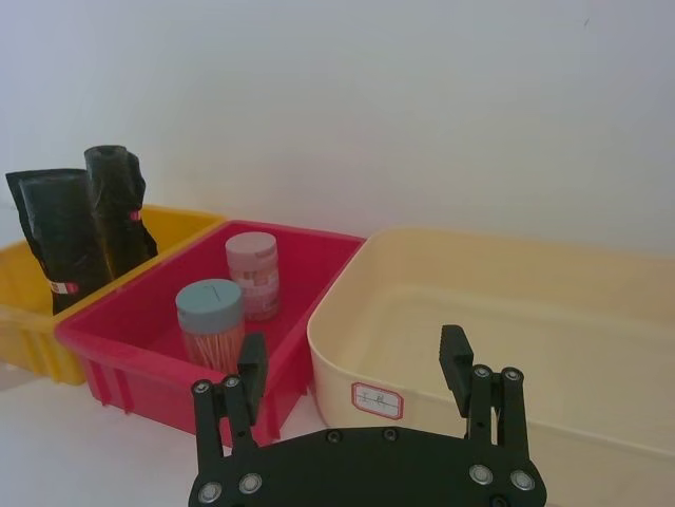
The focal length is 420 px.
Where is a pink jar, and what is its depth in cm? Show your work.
Position in the image: (251, 250)
Endpoints: (250, 232), (256, 321)
Size in the image = √((256 − 250)² + (321 − 232)²) = 89 px
Actual size ≈ 8.9 cm
Distance from the camera = focal length × actual size / size in the image = 420 × 8.9 / 89 = 42.0 cm
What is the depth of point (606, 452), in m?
0.21
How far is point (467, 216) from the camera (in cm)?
47.5
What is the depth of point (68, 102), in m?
0.60
